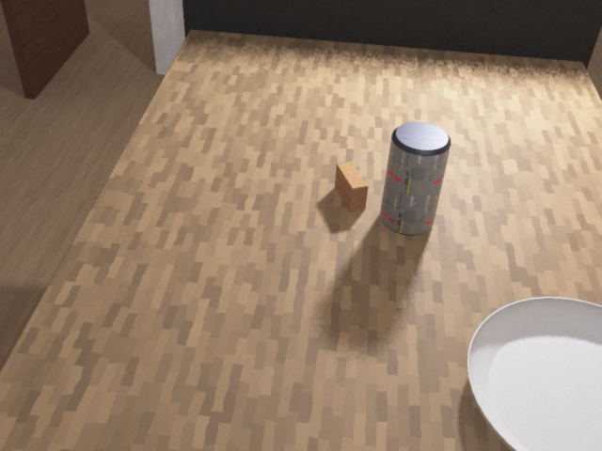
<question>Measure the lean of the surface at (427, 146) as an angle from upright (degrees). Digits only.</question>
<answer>88</answer>
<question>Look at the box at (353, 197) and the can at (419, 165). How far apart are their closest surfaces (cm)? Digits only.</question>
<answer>1.9</answer>
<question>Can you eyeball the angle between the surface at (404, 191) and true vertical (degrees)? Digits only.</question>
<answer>0</answer>
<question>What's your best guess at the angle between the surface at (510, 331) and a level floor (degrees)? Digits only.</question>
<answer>28</answer>
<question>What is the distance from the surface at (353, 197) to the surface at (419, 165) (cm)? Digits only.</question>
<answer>11.1</answer>
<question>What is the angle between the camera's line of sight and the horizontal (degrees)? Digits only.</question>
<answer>40</answer>
